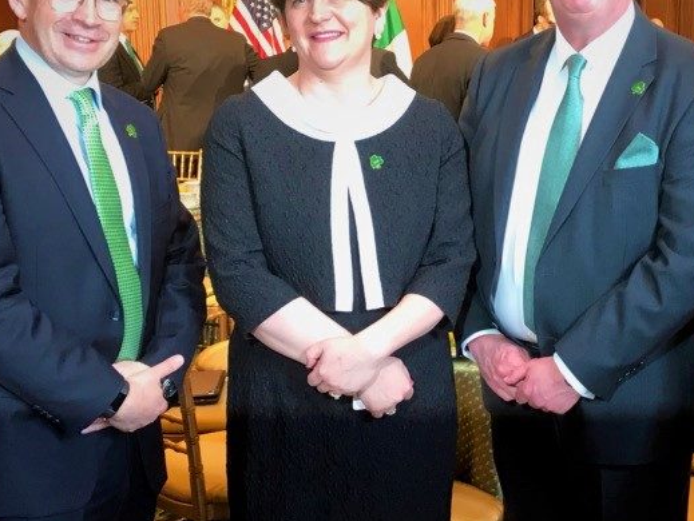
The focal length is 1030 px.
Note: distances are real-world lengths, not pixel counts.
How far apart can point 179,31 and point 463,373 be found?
5.39 m

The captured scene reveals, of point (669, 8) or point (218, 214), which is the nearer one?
point (218, 214)

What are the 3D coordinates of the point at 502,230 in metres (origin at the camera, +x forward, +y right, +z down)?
(1.90, 0.29, -0.06)

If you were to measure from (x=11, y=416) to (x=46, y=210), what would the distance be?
0.34 metres

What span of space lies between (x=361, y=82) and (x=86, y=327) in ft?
2.09

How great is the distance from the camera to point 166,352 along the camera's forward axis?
193 centimetres

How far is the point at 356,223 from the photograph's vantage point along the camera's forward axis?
1.82 m

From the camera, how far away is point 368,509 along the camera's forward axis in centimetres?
189

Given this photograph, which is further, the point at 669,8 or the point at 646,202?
the point at 669,8

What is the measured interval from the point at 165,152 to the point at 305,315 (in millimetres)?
510

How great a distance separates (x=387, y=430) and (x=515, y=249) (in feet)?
1.33

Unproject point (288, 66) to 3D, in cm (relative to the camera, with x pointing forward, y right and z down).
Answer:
(592, -32, -109)

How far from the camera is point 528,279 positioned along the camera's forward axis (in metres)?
1.87

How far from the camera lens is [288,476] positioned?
74.6 inches

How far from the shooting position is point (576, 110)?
1828 millimetres

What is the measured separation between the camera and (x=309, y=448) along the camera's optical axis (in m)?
1.88

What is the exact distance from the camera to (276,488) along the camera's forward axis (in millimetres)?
1904

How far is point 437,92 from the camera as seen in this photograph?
5039 mm

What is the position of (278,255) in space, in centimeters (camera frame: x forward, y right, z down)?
(185, -12, -1)

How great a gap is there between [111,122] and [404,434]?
0.76m

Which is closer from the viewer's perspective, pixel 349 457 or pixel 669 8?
pixel 349 457
